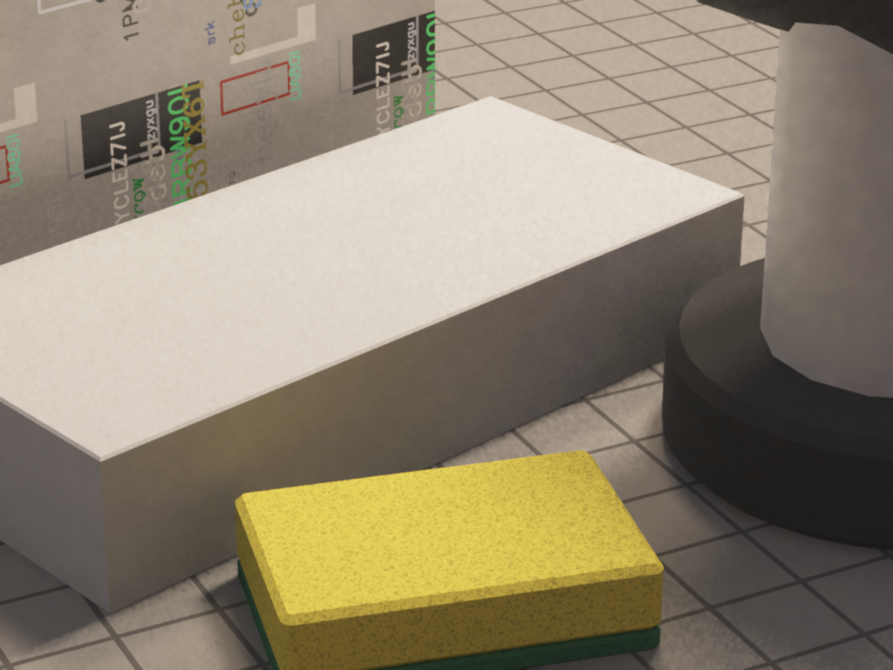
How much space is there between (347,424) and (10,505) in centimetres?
9.7

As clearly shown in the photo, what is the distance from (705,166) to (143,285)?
28.2cm

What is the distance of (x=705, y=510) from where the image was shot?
0.738 metres

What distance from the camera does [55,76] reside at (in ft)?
2.651

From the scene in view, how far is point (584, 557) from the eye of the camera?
0.666 metres

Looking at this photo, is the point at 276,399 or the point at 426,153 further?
the point at 426,153

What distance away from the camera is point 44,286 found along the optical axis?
0.758m

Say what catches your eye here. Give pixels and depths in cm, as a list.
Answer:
- box (330, 331): 73.3 cm

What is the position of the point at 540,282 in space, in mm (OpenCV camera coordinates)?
(28, -16, 765)

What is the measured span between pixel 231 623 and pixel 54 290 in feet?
0.422

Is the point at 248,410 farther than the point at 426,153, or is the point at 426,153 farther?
the point at 426,153

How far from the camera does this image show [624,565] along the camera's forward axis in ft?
2.172

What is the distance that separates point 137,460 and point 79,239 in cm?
13.2

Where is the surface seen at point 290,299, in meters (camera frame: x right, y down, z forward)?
(-0.045, -0.010, 0.751)

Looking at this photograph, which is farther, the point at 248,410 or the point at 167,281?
the point at 167,281

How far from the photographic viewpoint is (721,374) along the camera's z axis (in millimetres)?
737

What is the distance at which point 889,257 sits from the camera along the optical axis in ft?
2.318

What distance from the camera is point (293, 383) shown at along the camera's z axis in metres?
0.707
